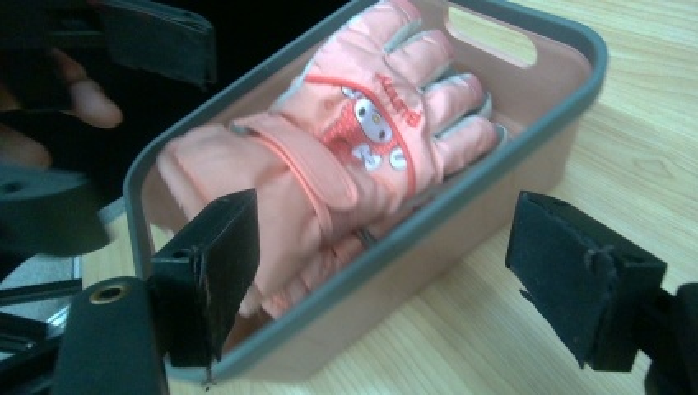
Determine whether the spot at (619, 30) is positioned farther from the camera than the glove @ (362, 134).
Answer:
yes
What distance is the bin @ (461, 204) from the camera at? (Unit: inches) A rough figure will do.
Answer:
about 6 inches
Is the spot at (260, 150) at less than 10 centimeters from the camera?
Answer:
no
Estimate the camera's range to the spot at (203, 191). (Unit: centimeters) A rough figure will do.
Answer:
about 14 centimeters
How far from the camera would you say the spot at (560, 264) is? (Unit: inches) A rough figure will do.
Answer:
about 3 inches
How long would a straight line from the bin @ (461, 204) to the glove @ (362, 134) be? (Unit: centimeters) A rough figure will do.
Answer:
about 6 centimeters
